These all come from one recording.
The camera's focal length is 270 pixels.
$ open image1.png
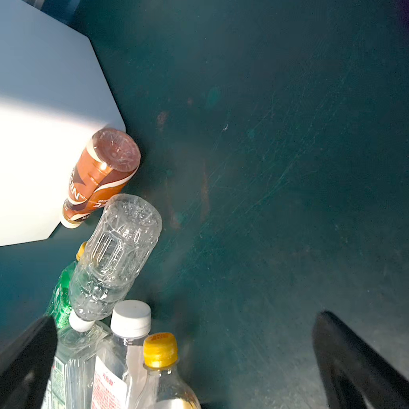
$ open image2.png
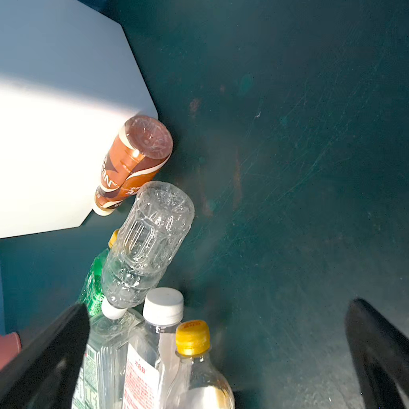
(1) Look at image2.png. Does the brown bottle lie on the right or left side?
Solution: left
